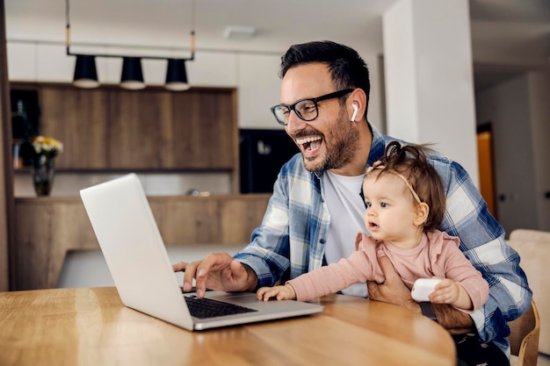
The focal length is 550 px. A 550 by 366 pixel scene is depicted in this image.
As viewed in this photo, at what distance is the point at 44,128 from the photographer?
544cm

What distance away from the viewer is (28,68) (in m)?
5.43

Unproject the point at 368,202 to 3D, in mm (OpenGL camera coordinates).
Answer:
(221, -46, -1299)

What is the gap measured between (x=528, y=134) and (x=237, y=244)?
496 cm

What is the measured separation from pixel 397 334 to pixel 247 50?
5502 millimetres

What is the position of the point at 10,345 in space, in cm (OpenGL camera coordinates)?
(-39, -24, -82)

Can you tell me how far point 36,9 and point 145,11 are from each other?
88 cm

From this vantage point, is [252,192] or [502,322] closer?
[502,322]

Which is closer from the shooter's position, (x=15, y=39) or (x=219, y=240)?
(x=219, y=240)

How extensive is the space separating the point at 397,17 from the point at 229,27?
154 cm

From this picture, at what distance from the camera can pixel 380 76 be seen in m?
6.26

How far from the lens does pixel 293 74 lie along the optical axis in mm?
1535

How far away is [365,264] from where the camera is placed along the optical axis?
121 centimetres

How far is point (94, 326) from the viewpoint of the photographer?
0.94 metres

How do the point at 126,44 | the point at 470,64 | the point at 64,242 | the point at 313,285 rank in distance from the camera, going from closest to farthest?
the point at 313,285
the point at 64,242
the point at 470,64
the point at 126,44

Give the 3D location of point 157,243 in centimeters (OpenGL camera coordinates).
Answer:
(-18, -9, -84)

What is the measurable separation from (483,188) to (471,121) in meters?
5.26

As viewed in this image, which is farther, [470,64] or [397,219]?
[470,64]

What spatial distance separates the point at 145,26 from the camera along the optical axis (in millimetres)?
5125

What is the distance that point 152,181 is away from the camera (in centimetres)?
603

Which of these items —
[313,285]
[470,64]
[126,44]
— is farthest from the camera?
[126,44]

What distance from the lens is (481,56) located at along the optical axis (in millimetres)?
6488

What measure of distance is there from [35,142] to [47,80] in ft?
6.59
